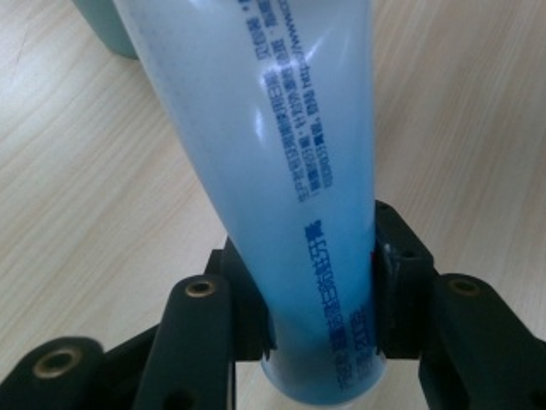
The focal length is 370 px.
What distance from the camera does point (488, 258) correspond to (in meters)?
0.17

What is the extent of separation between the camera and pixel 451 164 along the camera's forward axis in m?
0.20

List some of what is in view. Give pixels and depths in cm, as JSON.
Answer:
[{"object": "tube", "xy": [290, 171], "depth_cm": 6.3}]

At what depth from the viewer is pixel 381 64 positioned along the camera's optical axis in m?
0.22

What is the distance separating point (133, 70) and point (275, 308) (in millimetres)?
197

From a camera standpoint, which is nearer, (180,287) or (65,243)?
(180,287)

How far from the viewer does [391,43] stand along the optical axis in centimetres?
23.0

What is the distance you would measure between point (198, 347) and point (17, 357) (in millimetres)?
152

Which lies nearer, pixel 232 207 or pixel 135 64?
pixel 232 207

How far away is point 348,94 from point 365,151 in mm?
12

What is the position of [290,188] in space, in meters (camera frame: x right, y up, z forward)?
(0.003, 0.003, 0.064)

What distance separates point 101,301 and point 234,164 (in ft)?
0.46

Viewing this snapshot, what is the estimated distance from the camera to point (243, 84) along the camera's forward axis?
0.06 meters

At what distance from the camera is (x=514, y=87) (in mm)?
215

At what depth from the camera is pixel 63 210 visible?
188 mm

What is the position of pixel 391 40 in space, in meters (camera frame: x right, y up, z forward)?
(0.075, 0.104, 0.231)

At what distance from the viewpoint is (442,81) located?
0.715ft
